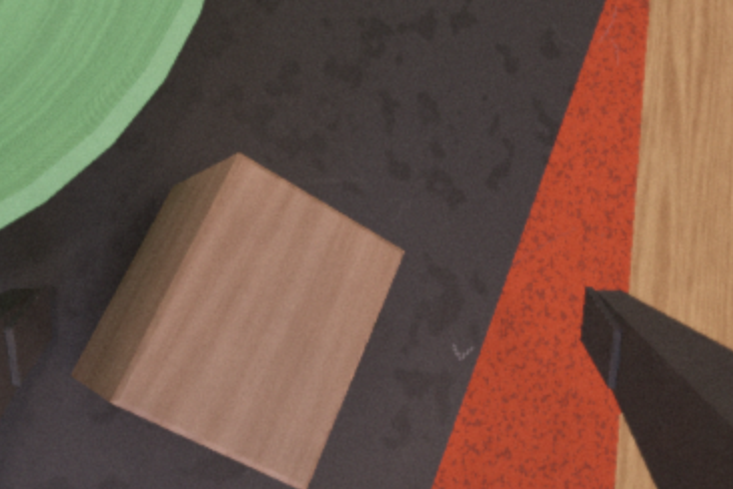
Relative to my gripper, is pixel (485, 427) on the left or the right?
Right.
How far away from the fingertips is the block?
24 mm.
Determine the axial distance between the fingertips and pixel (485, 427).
34 mm.
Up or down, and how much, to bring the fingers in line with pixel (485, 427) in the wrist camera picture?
Down 47 mm.
